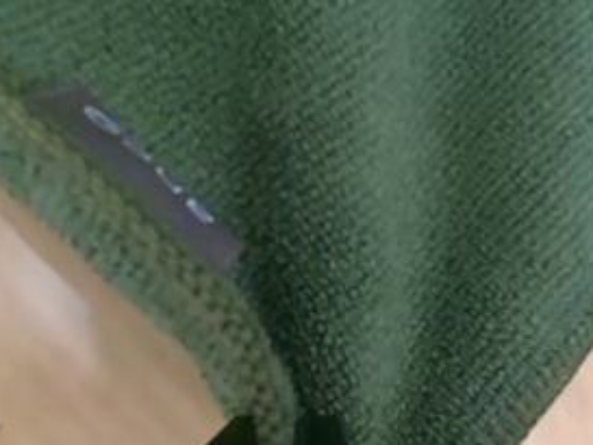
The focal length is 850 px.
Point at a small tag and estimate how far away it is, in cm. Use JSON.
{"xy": [70, 103], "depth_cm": 12.6}
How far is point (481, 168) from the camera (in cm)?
15.7
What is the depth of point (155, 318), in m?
0.127
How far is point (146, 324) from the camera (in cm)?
13.5
